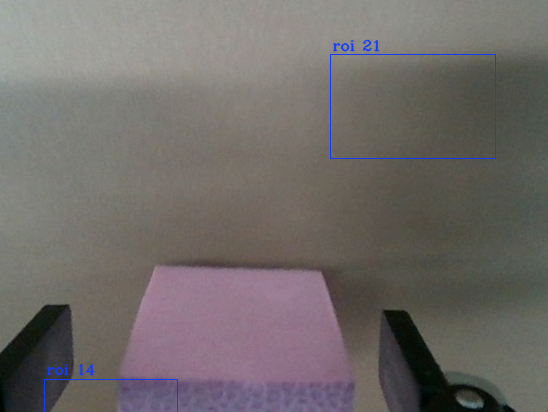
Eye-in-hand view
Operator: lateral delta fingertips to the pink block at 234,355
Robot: Right by 4 millimetres
